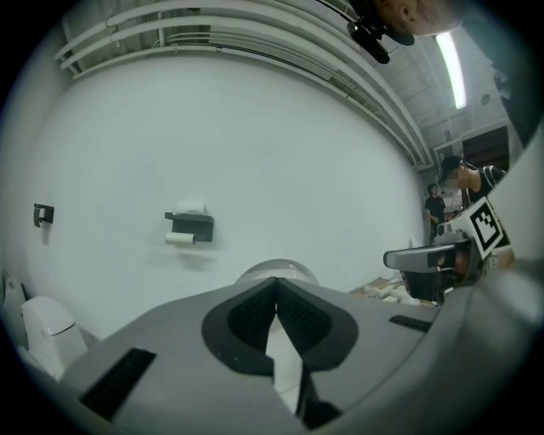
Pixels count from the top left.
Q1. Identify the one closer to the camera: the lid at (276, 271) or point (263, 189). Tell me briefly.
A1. Going with the lid at (276, 271).

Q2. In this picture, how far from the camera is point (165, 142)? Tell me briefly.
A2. Point (165, 142) sits about 17.6 in away.

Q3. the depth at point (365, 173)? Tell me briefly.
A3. Point (365, 173) sits about 36.9 in away.

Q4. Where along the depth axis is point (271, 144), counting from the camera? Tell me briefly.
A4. 25.2 in or so.

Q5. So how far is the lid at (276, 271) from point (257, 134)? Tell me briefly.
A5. Roughly 26.1 in.

